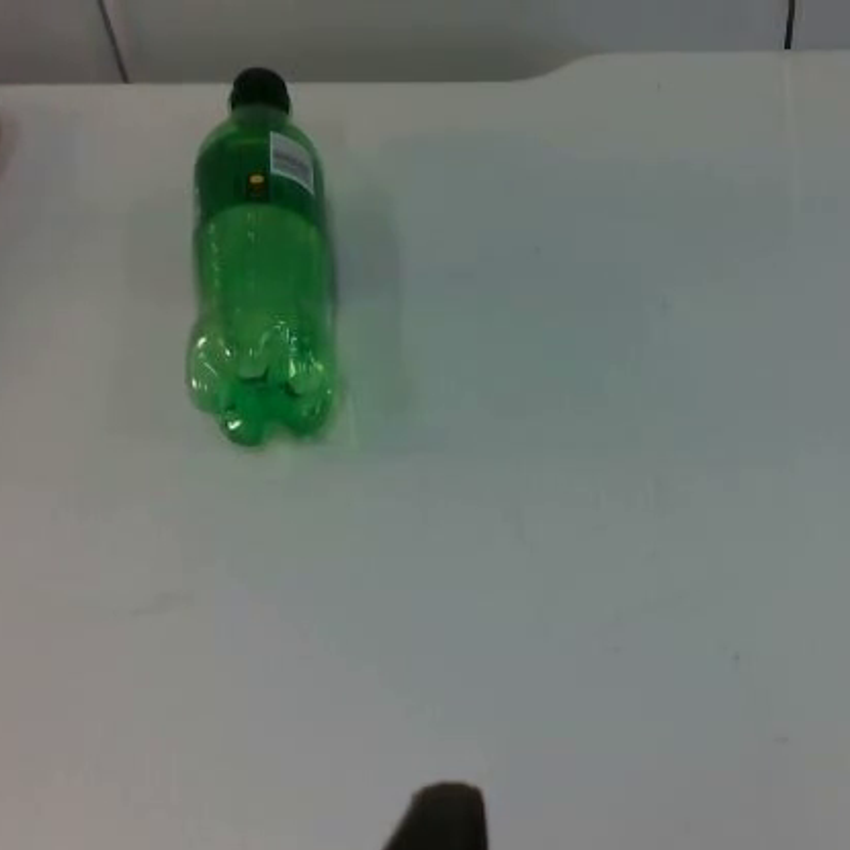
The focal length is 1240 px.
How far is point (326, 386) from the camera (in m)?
0.53
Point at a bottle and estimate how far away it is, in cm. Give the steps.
Position in the image: (263, 367)
Endpoints: (195, 257), (330, 257)
Size in pixels = 330 − 195 = 135 px
Actual size ≈ 6.0 cm
Depth = focal length × actual size / size in pixels = 1240 × 6.0 / 135 = 55.1 cm
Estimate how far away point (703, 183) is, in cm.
65.7
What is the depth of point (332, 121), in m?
0.71
